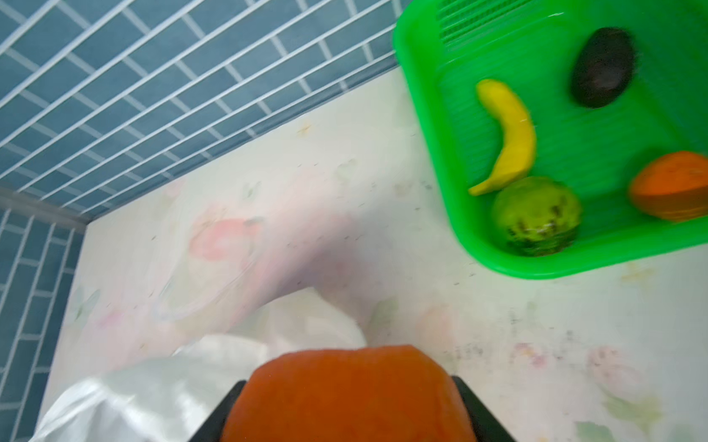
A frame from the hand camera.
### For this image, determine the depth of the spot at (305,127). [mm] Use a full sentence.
The camera's distance to the spot at (305,127) comes out to 542 millimetres.

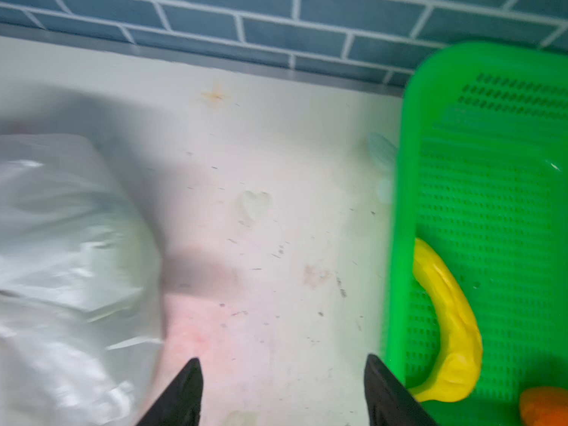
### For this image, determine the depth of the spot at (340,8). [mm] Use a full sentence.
The camera's distance to the spot at (340,8) comes out to 254 millimetres.

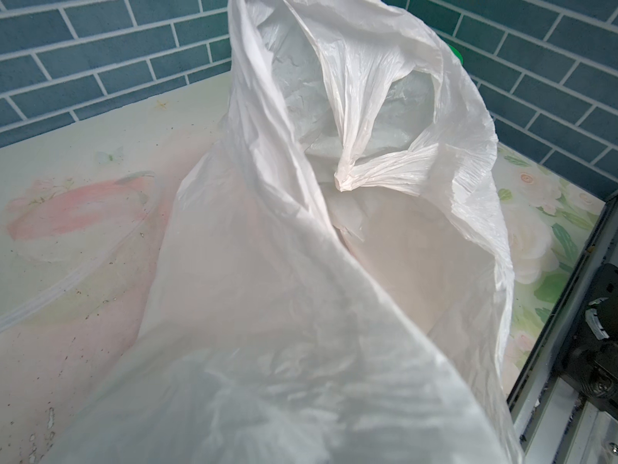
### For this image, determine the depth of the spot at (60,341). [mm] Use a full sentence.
The camera's distance to the spot at (60,341) comes out to 265 millimetres.

